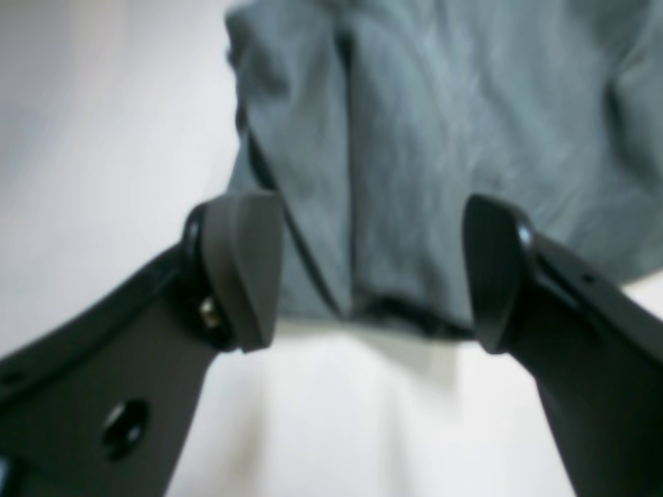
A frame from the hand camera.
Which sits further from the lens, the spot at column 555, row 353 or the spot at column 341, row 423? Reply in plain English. The spot at column 341, row 423 sits farther back.
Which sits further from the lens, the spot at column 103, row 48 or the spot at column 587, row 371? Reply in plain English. The spot at column 103, row 48 sits farther back.
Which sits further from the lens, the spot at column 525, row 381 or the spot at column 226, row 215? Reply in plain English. The spot at column 525, row 381 sits farther back.
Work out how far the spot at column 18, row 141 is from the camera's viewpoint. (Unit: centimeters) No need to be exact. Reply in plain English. I'd estimate 21 cm.
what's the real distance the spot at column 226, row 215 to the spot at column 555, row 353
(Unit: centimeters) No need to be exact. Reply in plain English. Somewhere around 7 cm.
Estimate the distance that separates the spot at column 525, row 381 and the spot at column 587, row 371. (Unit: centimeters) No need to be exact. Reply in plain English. That's roughly 16 cm.
